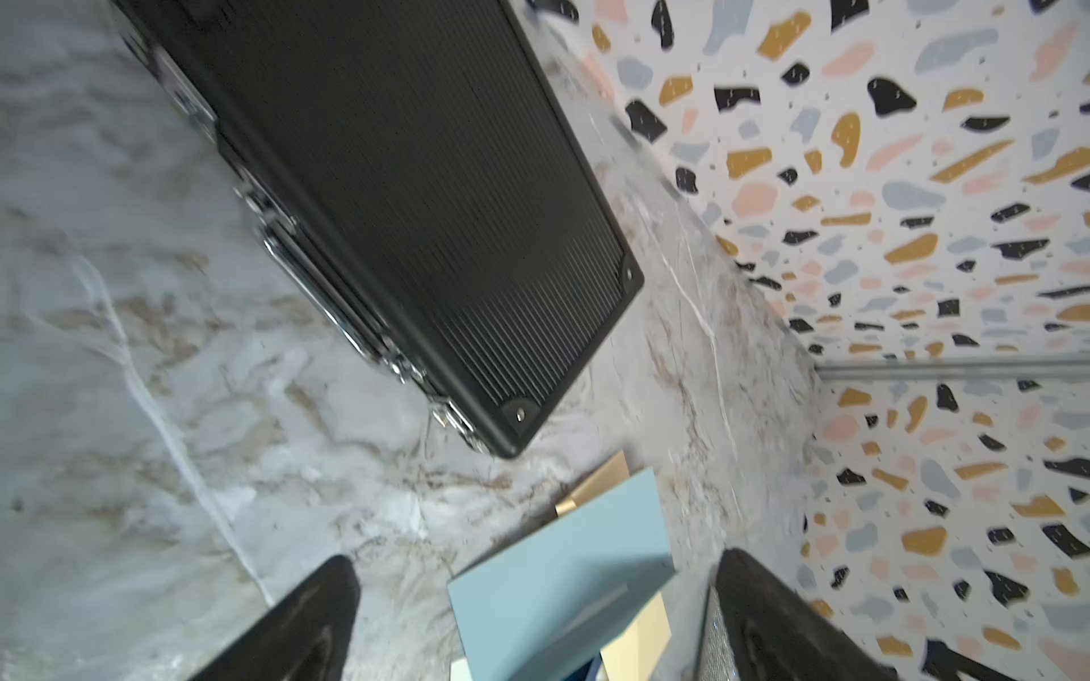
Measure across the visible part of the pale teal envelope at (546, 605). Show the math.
Real span ≈ 22.2 cm
Endpoints: (465, 652), (668, 536)
Span in the image = √((668 − 465)² + (652 − 536)²) = 234 px
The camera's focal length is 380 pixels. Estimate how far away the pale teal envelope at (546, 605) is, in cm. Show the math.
Depth = focal length × real span ÷ span in the image = 380 × 22.2 ÷ 234 = 36.1 cm
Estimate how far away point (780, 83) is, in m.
0.359
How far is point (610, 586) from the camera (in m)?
0.378
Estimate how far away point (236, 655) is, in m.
0.065
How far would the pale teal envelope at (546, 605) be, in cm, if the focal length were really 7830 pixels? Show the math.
Depth = focal length × real span ÷ span in the image = 7830 × 22.2 ÷ 234 = 742.8 cm
